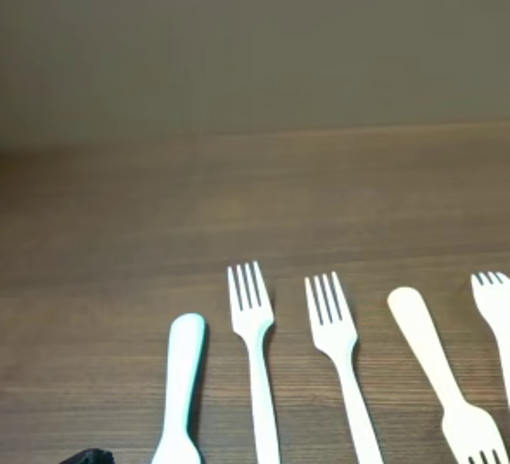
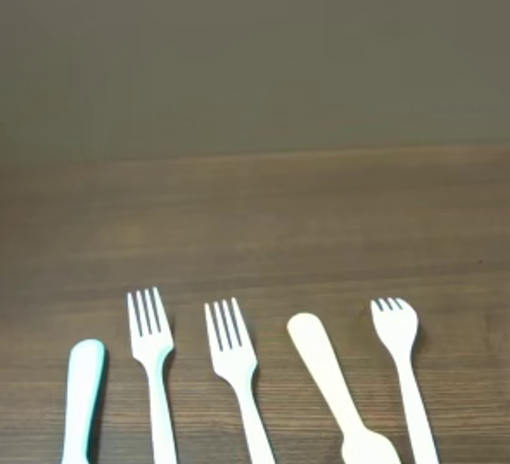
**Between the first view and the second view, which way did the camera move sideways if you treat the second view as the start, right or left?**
left

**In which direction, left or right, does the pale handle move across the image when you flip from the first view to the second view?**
left

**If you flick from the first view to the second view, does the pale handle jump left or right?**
left

